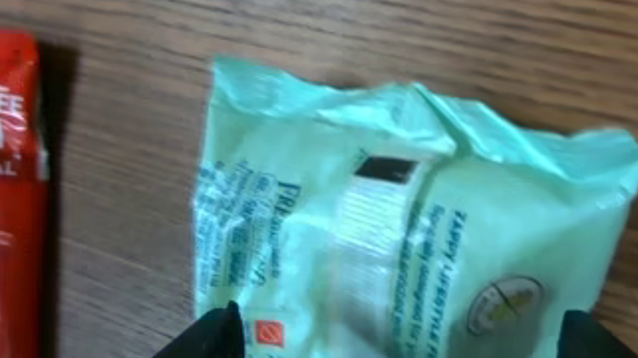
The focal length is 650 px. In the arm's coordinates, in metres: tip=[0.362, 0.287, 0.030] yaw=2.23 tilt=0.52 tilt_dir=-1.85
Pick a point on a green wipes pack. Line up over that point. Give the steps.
Green wipes pack: pixel (408, 223)
Where the gripper would land: (404, 333)
Error right in the image ≈ 0.001 m
Error up in the image ≈ 0.017 m
Image right, in the arm's axes = (cos(yaw), sin(yaw)) = (cos(2.23), sin(2.23)) = (-0.612, 0.790)
Image up, in the arm's axes = (-sin(yaw), cos(yaw)) = (-0.790, -0.612)
Move = error right × image right + error up × image up = 0.001 × (-0.612, 0.790) + 0.017 × (-0.790, -0.612) = (-0.014, -0.010) m
Goal = tip + move = (0.362, 0.287) + (-0.014, -0.010) = (0.348, 0.277) m
Length of the move = √((-0.014)² + (-0.010)²) = 0.017 m
Lined up to begin with (within 0.02 m)? 0.017 < 0.02, so yes
